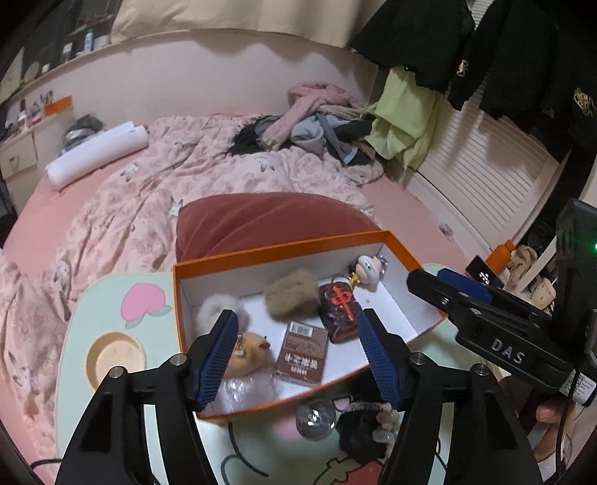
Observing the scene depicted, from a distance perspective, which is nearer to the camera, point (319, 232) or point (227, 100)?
point (319, 232)

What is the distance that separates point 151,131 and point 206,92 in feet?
1.199

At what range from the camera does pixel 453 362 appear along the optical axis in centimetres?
21.3

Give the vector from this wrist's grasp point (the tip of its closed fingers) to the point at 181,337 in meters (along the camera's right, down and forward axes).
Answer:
(-0.079, 0.022, 0.005)

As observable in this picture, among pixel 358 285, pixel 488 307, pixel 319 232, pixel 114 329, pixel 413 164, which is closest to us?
pixel 488 307

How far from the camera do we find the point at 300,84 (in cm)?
97.7

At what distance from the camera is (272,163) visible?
1.949ft

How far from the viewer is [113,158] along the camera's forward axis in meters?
0.688

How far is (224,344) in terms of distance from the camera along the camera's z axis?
3.65 inches

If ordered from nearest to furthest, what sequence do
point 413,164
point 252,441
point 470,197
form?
point 252,441 → point 470,197 → point 413,164

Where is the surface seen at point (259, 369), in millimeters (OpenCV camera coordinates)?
(-30, 88, 156)

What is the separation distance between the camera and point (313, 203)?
13.91 inches

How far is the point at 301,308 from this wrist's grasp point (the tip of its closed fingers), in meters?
0.084

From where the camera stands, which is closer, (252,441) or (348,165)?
(252,441)

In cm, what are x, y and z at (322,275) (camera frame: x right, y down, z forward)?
(2.8, 2.4, 25.9)

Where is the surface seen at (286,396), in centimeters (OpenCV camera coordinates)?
(-1.0, 12.2, 17.0)

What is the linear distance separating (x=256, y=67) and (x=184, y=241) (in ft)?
3.664

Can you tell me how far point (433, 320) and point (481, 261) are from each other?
24.25 inches

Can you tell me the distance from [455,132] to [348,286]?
0.946m

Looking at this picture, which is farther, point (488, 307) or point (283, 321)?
point (283, 321)

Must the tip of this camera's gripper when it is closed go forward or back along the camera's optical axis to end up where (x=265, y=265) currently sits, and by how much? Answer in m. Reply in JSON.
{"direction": "forward", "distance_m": 0.084}

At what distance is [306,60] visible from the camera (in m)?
0.930

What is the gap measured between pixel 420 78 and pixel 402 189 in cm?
54.6

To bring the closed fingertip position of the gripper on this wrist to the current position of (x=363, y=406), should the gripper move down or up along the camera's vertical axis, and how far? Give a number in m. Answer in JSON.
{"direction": "down", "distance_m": 0.093}

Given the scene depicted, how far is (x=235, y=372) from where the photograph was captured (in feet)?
0.478

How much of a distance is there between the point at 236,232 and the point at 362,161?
31.51 inches

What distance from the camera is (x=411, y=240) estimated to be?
0.712 m
